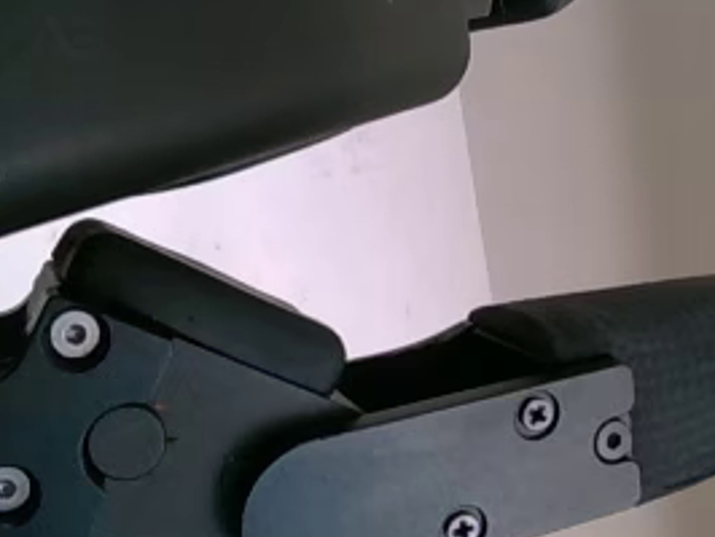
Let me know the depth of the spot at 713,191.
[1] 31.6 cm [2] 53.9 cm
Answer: [2] 53.9 cm
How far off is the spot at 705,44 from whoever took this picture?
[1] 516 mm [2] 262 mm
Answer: [1] 516 mm
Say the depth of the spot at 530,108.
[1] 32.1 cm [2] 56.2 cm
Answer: [2] 56.2 cm
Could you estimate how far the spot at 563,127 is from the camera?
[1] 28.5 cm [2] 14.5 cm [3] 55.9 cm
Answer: [3] 55.9 cm
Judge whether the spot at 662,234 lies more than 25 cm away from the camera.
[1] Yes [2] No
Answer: [1] Yes
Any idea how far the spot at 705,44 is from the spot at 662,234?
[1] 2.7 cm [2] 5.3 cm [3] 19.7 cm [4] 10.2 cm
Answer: [4] 10.2 cm
